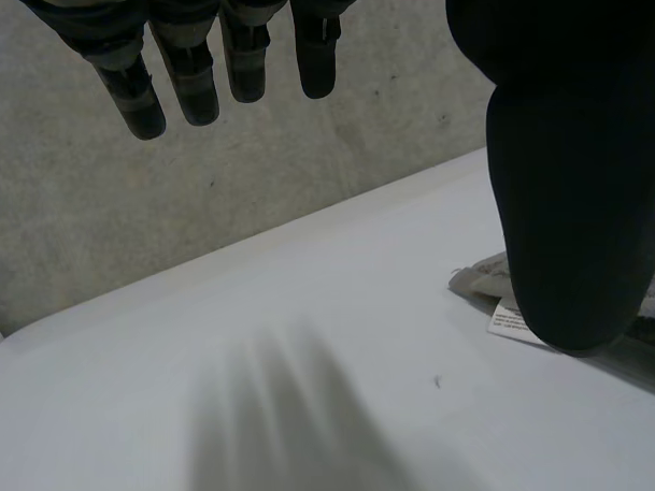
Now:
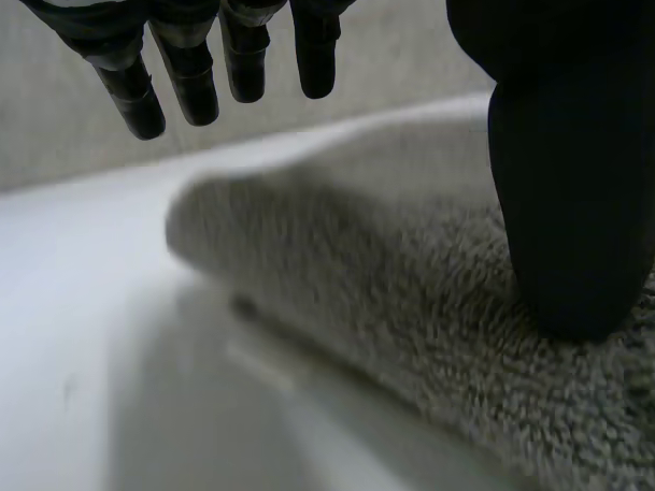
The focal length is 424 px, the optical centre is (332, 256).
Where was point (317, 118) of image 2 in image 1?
[461, 148]
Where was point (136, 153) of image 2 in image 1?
[309, 202]
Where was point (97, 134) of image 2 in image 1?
[279, 191]
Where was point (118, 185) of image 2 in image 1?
[306, 231]
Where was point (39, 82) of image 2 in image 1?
[236, 155]
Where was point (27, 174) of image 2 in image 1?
[229, 232]
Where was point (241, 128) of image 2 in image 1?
[394, 168]
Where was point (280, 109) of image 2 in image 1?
[426, 145]
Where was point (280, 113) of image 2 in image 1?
[427, 149]
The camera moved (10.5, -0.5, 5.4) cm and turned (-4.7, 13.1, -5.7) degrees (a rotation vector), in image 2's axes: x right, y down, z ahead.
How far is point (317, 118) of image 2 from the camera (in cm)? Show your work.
Match in image 1: (461, 148)
Lens distortion: small
Without the rotation = (461, 148) rotated by (4.7, -13.1, 5.7) degrees = (374, 124)
Disparity in x = 374 - 317 = 57 px
Pixels from centre = 374 - 332 = 42 px
Depth = (focal length · move right - pixels from centre · move ahead) / disparity = (424 · 10.5 - 42 · 5.4) / 57 = (4452 - 226.8) / 57 = 4225.2 / 57 = 74.1 cm
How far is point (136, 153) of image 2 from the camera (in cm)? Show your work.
Match in image 1: (309, 202)
Lens distortion: small
Without the rotation = (309, 202) rotated by (4.7, -13.1, 5.7) degrees = (216, 156)
Disparity in x = 216 - 136 = 80 px
Pixels from centre = 216 - 332 = -116 px
Depth = (focal length · move right - pixels from centre · move ahead) / disparity = (424 · 10.5 - (-116) · 5.4) / 80 = (4452 - (-626.4)) / 80 = 5078.4 / 80 = 63.5 cm
